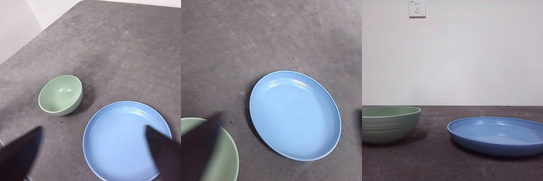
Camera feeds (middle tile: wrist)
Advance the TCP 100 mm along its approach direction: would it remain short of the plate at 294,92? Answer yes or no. Yes
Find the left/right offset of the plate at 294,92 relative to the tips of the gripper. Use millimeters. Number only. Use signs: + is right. 8
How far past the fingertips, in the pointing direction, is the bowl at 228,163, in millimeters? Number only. 162
